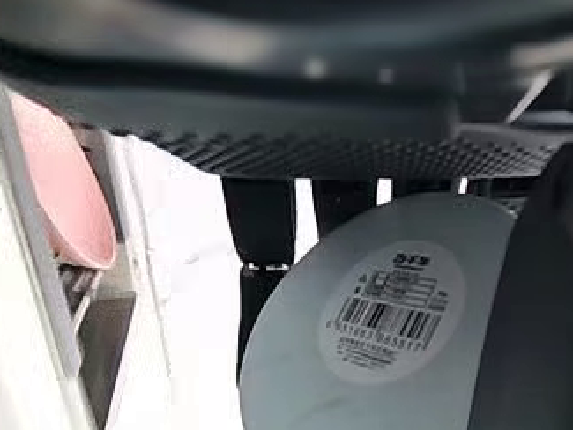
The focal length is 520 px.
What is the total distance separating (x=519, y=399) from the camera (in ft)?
0.167

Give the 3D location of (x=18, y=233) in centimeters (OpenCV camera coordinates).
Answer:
(-14.0, 1.2, 30.6)

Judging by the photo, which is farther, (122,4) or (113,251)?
(113,251)

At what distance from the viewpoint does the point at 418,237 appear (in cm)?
9.7

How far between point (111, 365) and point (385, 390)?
0.557 metres

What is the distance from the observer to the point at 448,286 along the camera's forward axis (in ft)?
0.286

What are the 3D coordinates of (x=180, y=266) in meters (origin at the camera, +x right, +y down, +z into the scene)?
(-0.153, 0.079, 0.804)

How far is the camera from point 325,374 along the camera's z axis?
0.090 m

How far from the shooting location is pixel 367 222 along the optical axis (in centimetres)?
10.8

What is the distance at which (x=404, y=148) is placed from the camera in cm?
7.8

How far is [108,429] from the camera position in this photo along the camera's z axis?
1.579 feet

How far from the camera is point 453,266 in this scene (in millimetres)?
89

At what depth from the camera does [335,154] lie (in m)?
0.085

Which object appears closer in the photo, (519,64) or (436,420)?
(519,64)

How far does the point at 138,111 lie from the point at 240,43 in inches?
0.69

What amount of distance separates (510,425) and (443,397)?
0.91 inches

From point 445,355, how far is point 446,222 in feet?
0.089

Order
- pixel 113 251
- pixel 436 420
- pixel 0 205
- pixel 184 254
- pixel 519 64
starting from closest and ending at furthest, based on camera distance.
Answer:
pixel 519 64, pixel 436 420, pixel 0 205, pixel 113 251, pixel 184 254

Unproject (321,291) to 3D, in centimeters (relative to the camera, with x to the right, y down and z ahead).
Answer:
(0.7, 1.5, 10.4)

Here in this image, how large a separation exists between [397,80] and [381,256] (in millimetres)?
53

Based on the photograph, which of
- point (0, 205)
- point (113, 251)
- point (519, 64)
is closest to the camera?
point (519, 64)

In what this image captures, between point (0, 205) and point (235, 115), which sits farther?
point (0, 205)

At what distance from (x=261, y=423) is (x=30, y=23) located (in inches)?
2.63
